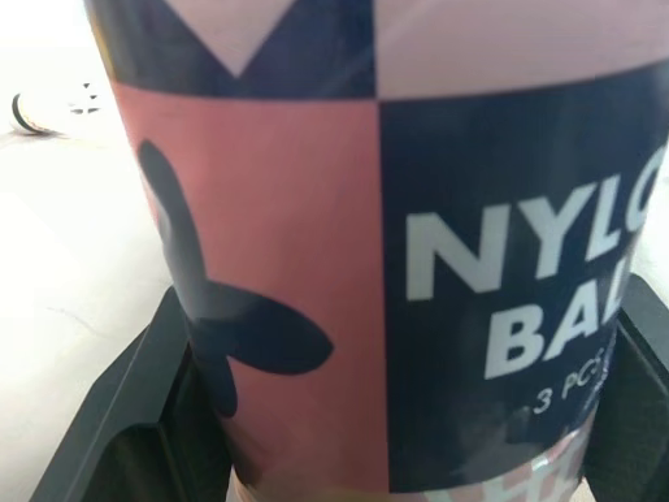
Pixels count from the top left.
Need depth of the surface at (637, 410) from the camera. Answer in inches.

2.4 in

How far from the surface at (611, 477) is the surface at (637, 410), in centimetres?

1.1 cm

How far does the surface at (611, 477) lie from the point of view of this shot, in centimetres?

6.6 cm

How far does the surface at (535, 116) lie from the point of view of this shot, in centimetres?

4.4 cm

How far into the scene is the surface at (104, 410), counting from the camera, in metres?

0.059 m

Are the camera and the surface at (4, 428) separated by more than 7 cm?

yep

